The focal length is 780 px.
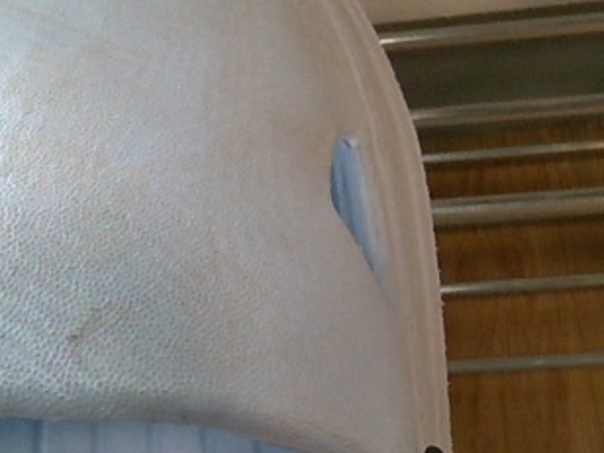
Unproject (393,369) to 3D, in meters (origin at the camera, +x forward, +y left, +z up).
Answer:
(0.086, -0.010, -0.016)

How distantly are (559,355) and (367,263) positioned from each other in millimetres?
483

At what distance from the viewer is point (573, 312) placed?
0.566 m

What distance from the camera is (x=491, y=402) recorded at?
0.531 metres

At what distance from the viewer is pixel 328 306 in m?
0.082

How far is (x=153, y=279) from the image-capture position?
0.075m

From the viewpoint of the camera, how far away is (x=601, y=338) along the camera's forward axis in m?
0.551

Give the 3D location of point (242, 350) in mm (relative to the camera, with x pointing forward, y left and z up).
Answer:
(74, 6, -12)

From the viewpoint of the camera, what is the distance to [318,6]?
11.8 centimetres

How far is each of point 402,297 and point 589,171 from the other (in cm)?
56.7

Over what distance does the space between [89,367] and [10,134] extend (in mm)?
30

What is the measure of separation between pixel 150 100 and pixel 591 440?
49.2cm

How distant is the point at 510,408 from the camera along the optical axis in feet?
1.728

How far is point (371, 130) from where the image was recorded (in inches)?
4.45

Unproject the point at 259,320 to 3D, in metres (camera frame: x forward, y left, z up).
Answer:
(0.076, 0.004, -0.009)

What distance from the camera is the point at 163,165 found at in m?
0.084
